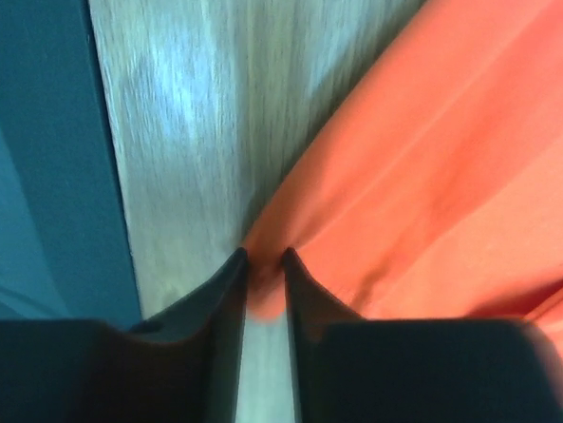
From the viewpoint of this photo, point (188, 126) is 13.6 centimeters away.
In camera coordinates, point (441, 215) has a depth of 15.6 centimeters.
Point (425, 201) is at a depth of 15.2 centimeters.
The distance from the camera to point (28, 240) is 16.4 centimeters.
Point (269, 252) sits 15.5 centimeters from the camera.
